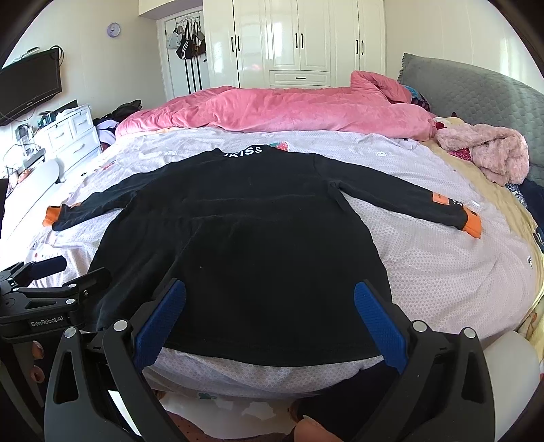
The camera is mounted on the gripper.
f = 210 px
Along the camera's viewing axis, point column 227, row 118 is 67.3 cm out.
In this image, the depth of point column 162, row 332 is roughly 7.6 cm.
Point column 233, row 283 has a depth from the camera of 22.1 cm.
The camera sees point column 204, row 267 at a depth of 23.8 cm.
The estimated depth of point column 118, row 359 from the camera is 4.4 cm.
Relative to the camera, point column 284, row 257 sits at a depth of 24.4 cm.
